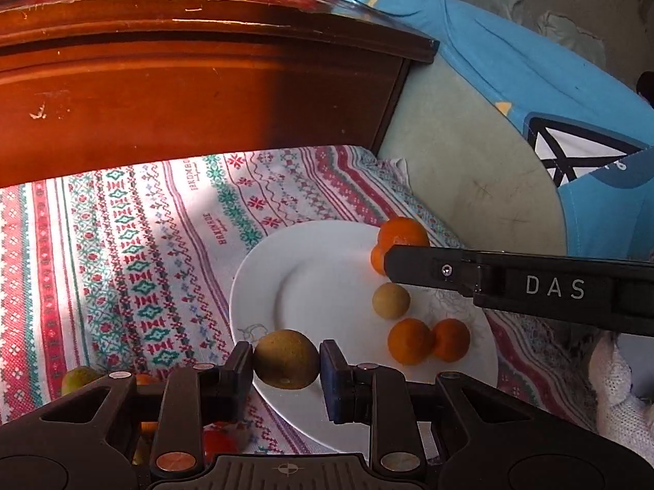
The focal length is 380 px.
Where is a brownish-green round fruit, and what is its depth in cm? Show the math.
Location: (287, 360)
Edge pixels: (286, 329), (286, 389)
Size in pixels = 389 - 329 = 60 px
Actual size: about 2.3 cm
Depth = focal length * actual size / size in pixels = 380 * 2.3 / 60 = 14.6 cm
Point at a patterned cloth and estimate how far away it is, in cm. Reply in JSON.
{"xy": [16, 287], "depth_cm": 22.0}
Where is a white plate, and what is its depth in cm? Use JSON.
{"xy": [309, 279], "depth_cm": 28.6}
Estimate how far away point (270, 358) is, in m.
0.143
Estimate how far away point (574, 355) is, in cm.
28.0
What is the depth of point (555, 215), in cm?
28.1
